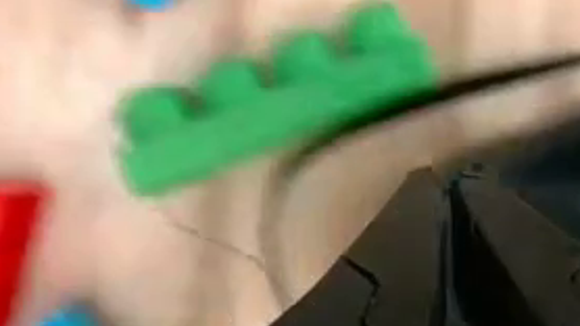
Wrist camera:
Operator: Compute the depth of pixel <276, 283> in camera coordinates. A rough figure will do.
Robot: 31 cm
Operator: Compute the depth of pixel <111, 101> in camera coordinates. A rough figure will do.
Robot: 30 cm
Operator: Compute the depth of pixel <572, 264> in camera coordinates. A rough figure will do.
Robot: 7 cm
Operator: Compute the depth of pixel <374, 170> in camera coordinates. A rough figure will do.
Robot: 30 cm
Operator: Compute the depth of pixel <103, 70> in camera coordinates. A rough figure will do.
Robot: 30 cm
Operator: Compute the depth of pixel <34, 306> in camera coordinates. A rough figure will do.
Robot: 31 cm
